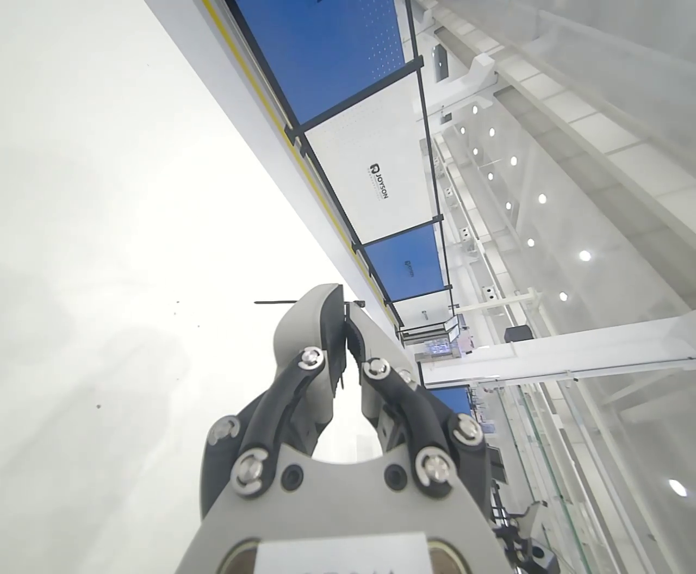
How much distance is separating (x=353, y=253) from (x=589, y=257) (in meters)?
3.157

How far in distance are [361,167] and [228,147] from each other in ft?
6.990

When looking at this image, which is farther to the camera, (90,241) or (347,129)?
(347,129)

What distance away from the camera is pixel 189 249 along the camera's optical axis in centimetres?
23.7

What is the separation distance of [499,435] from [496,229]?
11.950 ft

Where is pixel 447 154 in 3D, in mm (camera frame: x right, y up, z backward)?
(2415, 3294, -5532)

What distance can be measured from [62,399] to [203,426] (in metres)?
0.104

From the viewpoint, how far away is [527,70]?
3.599 metres

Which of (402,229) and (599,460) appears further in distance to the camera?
(599,460)

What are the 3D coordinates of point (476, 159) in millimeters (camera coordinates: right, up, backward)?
(3013, 3124, -5410)

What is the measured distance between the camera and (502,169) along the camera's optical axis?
474.9 cm

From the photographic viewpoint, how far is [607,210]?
9.546 ft

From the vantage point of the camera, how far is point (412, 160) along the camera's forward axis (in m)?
2.076

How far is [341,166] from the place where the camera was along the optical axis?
220.2 cm

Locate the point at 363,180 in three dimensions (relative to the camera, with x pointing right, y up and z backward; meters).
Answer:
(0.220, 1.100, -2.265)

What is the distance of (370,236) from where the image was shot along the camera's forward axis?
274.6 centimetres

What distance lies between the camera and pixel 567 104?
3092 millimetres

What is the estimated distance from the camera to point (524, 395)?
392.6 cm

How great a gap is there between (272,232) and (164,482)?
1.024ft

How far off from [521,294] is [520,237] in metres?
1.188

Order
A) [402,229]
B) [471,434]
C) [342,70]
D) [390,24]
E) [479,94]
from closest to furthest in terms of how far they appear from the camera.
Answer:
[471,434]
[390,24]
[342,70]
[402,229]
[479,94]

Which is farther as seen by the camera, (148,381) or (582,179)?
(582,179)

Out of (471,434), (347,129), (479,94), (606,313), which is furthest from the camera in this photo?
(479,94)
